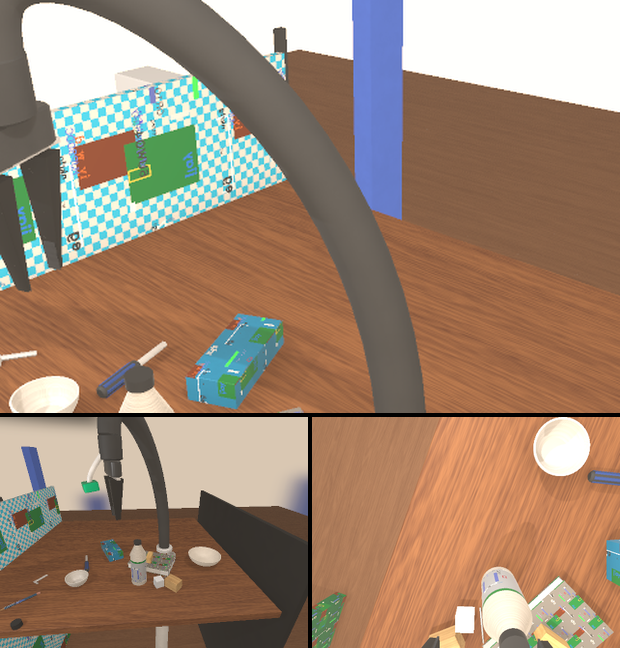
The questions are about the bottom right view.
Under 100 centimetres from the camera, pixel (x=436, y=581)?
yes
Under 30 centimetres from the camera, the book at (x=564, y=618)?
no
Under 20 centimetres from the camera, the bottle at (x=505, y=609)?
no
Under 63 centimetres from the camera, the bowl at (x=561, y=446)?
yes
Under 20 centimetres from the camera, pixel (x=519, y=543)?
no
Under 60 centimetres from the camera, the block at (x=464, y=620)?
yes
